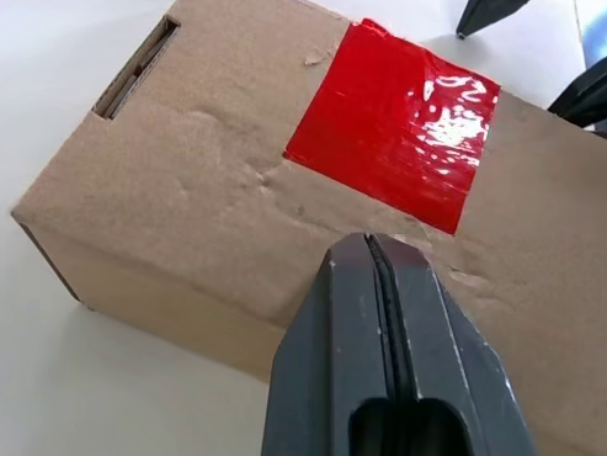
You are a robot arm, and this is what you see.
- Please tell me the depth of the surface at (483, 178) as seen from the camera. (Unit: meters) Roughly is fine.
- I'd estimate 0.13 m.
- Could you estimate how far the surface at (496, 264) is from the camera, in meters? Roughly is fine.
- Around 0.12 m.
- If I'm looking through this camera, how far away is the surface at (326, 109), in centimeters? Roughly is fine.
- It's about 11 cm away.
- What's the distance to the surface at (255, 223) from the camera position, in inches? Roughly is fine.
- It's 4 in away.
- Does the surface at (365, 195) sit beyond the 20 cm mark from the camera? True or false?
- False.
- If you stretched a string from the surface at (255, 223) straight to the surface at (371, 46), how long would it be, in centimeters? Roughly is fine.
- approx 6 cm
